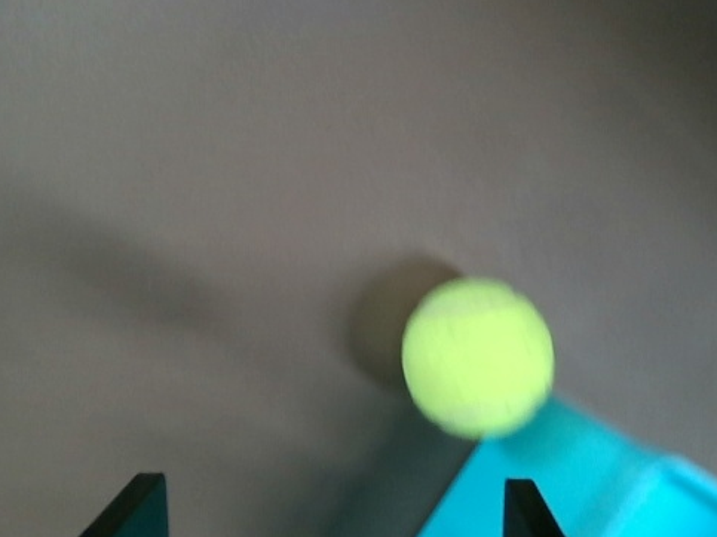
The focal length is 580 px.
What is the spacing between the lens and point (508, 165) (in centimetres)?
27.6

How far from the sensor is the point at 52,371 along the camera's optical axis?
23.9 centimetres

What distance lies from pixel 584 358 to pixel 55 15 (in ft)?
0.960

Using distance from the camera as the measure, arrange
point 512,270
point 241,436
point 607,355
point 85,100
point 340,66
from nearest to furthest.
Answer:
1. point 85,100
2. point 340,66
3. point 241,436
4. point 512,270
5. point 607,355

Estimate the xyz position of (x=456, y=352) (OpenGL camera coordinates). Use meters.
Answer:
(0.041, -0.035, -0.238)

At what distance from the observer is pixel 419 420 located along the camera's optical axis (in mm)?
294

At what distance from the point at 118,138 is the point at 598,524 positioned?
237mm

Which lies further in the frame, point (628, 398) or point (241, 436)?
point (628, 398)

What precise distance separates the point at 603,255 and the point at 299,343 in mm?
168

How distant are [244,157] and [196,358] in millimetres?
90

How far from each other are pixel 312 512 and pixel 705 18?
322 mm

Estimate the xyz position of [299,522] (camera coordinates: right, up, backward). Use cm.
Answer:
(-3.0, -12.9, -28.7)

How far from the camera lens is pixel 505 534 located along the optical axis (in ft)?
0.465

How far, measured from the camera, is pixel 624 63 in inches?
11.08

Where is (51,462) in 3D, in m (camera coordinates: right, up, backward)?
(-0.132, -0.083, -0.247)

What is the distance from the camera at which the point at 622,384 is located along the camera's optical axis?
12.77 inches

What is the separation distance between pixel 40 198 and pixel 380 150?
139 mm

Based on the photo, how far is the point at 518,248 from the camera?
11.31 inches

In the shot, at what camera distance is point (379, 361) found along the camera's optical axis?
0.918 feet

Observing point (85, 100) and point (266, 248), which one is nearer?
point (85, 100)

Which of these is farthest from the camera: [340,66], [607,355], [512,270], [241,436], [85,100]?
[607,355]

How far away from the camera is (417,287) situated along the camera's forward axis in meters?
0.277

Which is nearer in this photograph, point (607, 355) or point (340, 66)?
point (340, 66)
